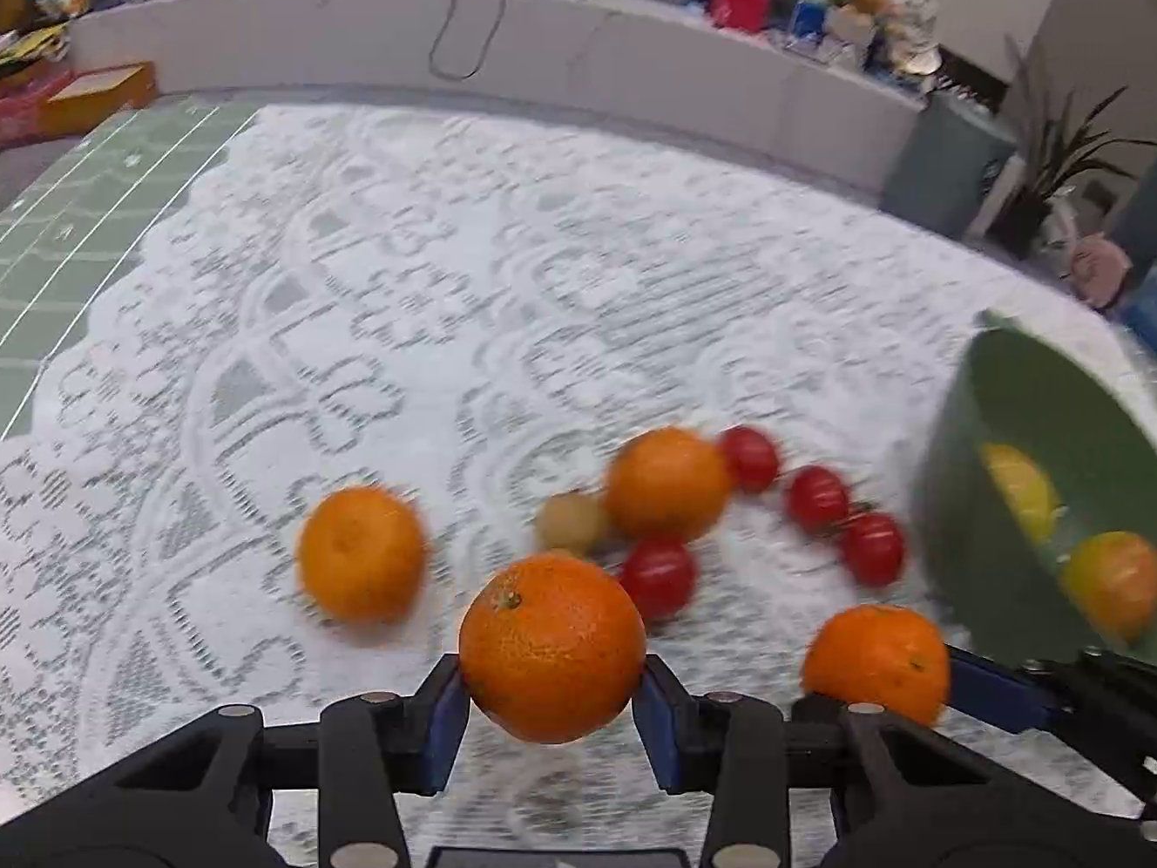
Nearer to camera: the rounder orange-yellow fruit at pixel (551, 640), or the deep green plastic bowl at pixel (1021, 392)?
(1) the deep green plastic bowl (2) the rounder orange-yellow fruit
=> 2
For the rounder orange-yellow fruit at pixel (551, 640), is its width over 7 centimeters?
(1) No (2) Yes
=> 1
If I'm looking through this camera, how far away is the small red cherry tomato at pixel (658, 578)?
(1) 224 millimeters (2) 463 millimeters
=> 1
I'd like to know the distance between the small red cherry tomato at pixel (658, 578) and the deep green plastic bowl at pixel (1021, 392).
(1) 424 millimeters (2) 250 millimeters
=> 2
